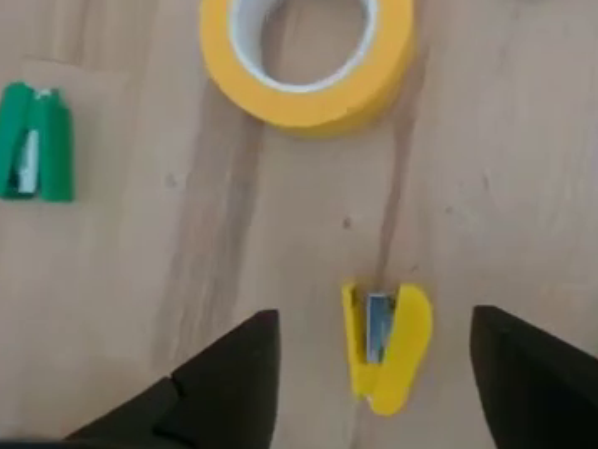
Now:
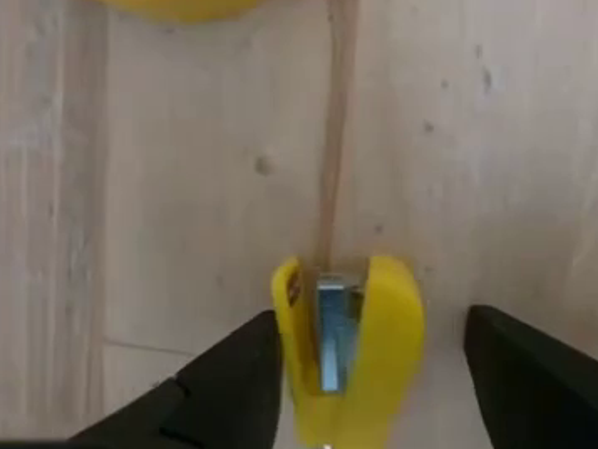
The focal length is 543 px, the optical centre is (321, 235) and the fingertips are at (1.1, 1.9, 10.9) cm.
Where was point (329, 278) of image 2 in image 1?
[379, 292]
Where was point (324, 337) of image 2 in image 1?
[371, 327]
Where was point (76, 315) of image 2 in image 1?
[215, 310]
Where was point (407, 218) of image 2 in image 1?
[432, 264]
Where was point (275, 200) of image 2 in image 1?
[352, 244]
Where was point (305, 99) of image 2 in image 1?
[376, 187]
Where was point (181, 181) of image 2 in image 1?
[296, 228]
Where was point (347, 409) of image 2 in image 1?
[382, 374]
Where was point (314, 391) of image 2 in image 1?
[362, 360]
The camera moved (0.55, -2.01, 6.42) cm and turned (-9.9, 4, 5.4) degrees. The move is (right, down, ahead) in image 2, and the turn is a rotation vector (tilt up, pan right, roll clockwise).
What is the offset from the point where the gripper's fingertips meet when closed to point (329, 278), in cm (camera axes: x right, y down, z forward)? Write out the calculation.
Same point in image 1: (379, 292)
Lens distortion: small
With the camera's turn undone = (379, 292) rotated by (9.9, -4, -5.4) degrees = (341, 194)
Parallax in y = 194 - 278 = -84 px
Pixels from centre = 194 - 235 = -41 px
Depth = (focal length * move down - pixels from centre * move ahead) / parallax = (543 * (-2.01) - (-41) * 6.42) / (-84) = (-1091.43 - (-263.22)) / (-84) = -828.21 / (-84) = 9.9 cm
Right of the camera = (x - centre x) * depth / focal length = (329 - 321) * 9.9 / 543 = 0.1 cm
Down from the camera = (y - centre y) * depth / focal length = (278 - 235) * 9.9 / 543 = 0.8 cm
From the fingertips = (right, down, depth) - fingertips = (0.1, 0.8, 9.9) - (1.1, 1.9, 10.9) = (-1.0, -1.1, -1.0) cm
Between the fingers? maybe
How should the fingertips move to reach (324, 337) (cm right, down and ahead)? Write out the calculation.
Same point in image 1: (371, 327)
Lens distortion: small
With the camera's turn undone = (371, 327) rotated by (9.9, -4, -5.4) degrees = (336, 229)
Parallax in y = 229 - 337 = -108 px
Pixels from centre = 229 - 235 = -6 px
Depth = (focal length * move down - pixels from centre * move ahead) / parallax = (543 * (-2.01) - (-6) * 6.42) / (-108) = (-1091.43 - (-38.52)) / (-108) = -1052.91 / (-108) = 9.7 cm
Right of the camera = (x - centre x) * depth / focal length = (324 - 321) * 9.7 / 543 = 0.1 cm
Down from the camera = (y - centre y) * depth / focal length = (337 - 235) * 9.7 / 543 = 1.8 cm
From the fingertips = (right, down, depth) - fingertips = (0.1, 1.8, 9.7) - (1.1, 1.9, 10.9) = (-1.0, -0.1, -1.2) cm
Between the fingers? yes
